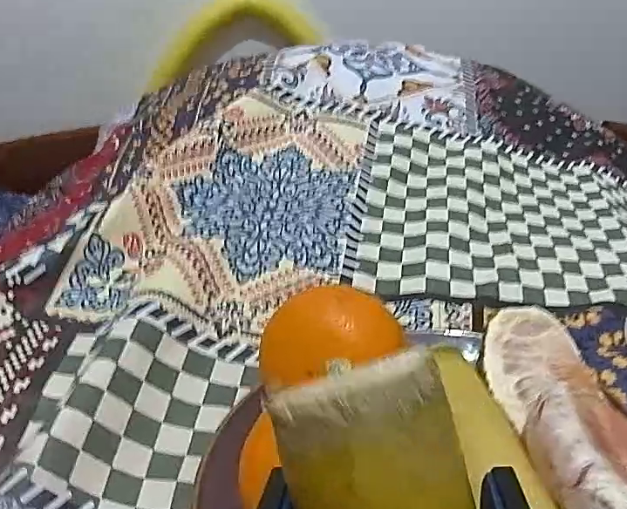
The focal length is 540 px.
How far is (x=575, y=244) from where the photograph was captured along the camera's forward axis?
341 mm

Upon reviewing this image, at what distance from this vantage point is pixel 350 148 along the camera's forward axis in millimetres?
417

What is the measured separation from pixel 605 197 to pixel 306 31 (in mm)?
1043

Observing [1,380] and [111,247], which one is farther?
[111,247]

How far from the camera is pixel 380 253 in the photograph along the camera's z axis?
33.5 centimetres

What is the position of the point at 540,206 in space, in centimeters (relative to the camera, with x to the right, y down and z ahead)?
(17.2, -4.2, 38.7)

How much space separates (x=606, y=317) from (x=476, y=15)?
1.206 metres

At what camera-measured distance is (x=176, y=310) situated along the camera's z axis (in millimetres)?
267

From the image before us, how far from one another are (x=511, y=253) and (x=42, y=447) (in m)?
0.293

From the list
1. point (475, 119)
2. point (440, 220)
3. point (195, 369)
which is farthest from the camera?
point (475, 119)

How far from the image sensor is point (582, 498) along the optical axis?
0.139m

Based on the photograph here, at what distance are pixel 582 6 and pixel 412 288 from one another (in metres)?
1.330

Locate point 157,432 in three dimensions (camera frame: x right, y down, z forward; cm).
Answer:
(-7.1, 7.5, 22.0)

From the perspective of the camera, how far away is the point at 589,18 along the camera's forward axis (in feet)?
4.079

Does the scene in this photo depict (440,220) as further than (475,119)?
No

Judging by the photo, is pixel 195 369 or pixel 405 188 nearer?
pixel 195 369

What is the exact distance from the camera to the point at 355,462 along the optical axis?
89mm

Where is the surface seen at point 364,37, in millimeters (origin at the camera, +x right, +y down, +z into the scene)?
(113, -560, 1297)

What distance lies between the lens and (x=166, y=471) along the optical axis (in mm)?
203

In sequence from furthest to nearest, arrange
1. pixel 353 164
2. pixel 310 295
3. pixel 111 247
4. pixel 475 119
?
1. pixel 475 119
2. pixel 353 164
3. pixel 111 247
4. pixel 310 295

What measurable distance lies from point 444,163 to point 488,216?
0.068 meters

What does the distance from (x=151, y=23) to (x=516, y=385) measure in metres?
1.303

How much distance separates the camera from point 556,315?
0.288 meters
